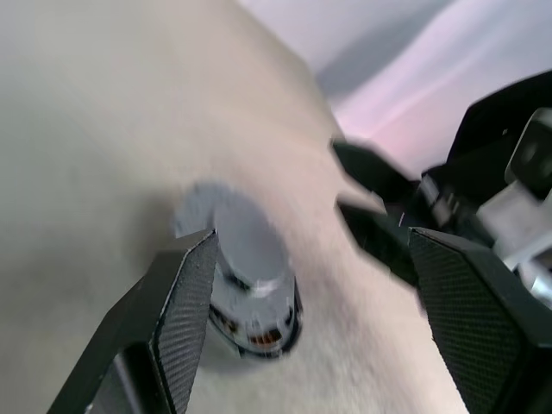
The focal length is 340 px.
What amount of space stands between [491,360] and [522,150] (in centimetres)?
15.8

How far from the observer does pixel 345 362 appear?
8.82 inches

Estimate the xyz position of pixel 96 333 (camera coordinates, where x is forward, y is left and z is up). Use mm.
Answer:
(61, 33, -22)

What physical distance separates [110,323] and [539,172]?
0.20 meters

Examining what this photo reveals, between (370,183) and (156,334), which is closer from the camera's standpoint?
(156,334)

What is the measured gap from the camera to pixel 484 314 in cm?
6.6

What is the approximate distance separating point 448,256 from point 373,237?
100mm

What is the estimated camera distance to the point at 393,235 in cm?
17.6

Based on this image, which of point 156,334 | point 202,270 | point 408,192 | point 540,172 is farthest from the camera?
point 408,192

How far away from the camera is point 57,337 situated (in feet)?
0.32

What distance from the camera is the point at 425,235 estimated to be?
0.09 meters

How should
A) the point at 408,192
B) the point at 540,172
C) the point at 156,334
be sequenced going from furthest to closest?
the point at 408,192 > the point at 540,172 > the point at 156,334

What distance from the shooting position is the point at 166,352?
6.2 centimetres

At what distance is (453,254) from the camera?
0.254 ft

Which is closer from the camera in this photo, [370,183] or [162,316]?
[162,316]

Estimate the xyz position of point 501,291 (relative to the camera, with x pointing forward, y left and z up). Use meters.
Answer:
(0.063, -0.043, -0.016)

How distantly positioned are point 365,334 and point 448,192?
132 millimetres

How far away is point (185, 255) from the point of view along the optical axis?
0.08m

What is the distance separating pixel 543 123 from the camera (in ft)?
0.54

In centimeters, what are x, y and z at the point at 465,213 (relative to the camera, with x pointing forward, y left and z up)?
(18.4, -10.4, -0.2)

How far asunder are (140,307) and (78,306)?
61 millimetres

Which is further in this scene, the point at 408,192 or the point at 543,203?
the point at 408,192
